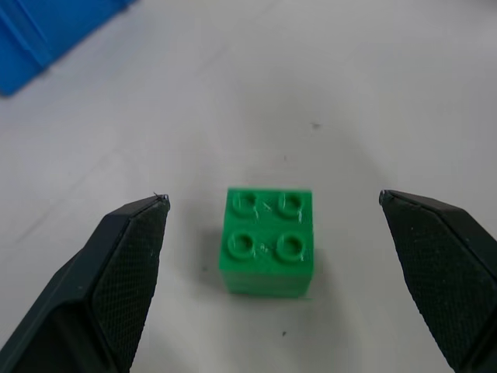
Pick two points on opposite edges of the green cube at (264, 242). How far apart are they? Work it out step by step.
Real size: about 3.4 cm
Edges: (221, 241), (312, 244)
Size in the image = sqrt((312 - 221)^2 + (244 - 241)^2) = 91 px
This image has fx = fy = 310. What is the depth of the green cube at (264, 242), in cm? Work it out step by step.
Depth = focal length * real size / size in the image = 310 * 3.4 / 91 = 11.6 cm
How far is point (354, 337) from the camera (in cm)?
12.0
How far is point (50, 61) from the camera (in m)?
0.220
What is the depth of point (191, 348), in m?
0.124
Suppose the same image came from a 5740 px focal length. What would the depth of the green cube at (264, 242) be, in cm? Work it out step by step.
Depth = focal length * real size / size in the image = 5740 * 3.4 / 91 = 214.5 cm
